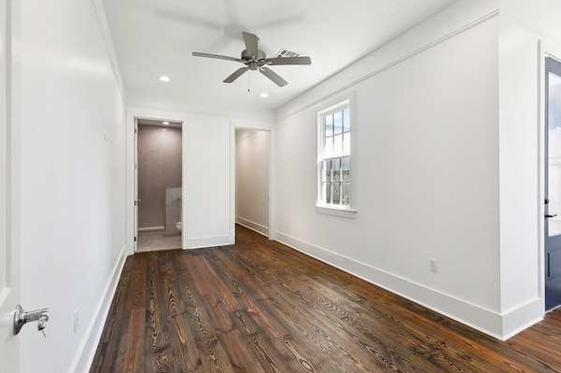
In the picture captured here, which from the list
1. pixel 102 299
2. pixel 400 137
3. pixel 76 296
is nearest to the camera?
pixel 76 296

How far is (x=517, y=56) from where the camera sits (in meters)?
2.23

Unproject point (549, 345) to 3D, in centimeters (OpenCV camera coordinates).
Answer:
(204, 120, 204)

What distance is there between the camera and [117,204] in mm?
3789

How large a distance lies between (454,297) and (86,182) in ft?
10.4

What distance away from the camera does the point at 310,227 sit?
14.9ft

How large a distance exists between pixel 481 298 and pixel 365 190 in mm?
1572

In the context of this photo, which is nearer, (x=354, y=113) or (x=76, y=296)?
(x=76, y=296)

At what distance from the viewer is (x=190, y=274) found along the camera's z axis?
364 cm

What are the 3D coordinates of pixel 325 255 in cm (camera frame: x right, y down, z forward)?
(69, 105, 415)

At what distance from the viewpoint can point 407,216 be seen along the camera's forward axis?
113 inches

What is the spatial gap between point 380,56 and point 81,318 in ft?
12.1

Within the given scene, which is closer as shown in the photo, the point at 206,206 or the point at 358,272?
the point at 358,272

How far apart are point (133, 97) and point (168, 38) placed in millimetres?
2057

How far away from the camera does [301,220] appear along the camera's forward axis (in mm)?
4803

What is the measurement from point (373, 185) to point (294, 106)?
8.01 ft

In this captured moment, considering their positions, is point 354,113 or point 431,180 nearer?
point 431,180

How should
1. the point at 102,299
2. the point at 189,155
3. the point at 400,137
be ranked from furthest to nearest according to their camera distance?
the point at 189,155 → the point at 400,137 → the point at 102,299

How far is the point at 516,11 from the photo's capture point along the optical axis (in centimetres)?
220

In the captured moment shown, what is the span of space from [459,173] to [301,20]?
2083mm

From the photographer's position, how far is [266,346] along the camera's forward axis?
2.06 meters

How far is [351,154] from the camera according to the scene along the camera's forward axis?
11.9 feet

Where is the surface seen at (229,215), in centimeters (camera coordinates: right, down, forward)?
(-101, 57, 535)
